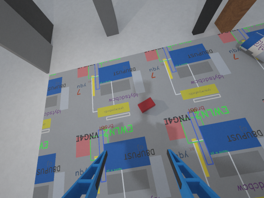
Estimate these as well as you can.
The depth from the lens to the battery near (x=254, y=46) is 21 cm.
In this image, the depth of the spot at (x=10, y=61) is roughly 162 cm.
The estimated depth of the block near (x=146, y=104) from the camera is 21 cm.
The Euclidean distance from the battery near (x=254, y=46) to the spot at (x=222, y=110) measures 16 cm.
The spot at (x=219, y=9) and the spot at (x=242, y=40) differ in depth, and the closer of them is the spot at (x=242, y=40).
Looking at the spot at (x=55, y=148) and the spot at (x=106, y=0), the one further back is the spot at (x=106, y=0).
